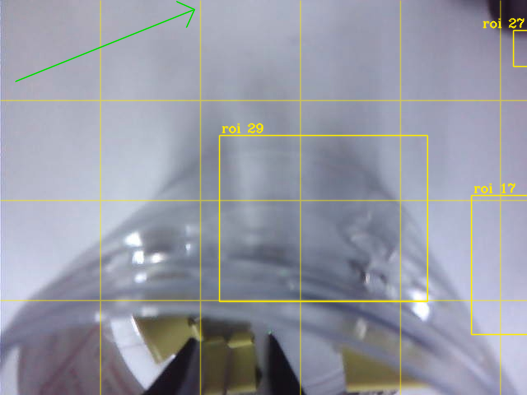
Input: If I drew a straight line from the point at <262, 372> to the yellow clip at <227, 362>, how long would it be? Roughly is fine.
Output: Around 0.01 metres
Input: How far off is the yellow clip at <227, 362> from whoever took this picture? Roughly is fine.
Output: Around 0.11 metres
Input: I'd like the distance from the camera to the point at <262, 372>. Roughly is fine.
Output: Around 0.11 metres
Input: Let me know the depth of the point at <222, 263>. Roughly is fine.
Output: Around 0.11 metres
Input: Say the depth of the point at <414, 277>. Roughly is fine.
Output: Around 0.11 metres
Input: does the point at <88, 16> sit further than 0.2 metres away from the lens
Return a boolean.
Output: False
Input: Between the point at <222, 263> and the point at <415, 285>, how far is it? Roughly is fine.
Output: Around 0.06 metres
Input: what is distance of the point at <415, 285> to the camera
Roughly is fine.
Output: Around 0.11 metres
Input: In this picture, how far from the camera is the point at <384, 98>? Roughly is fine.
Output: Around 0.09 metres
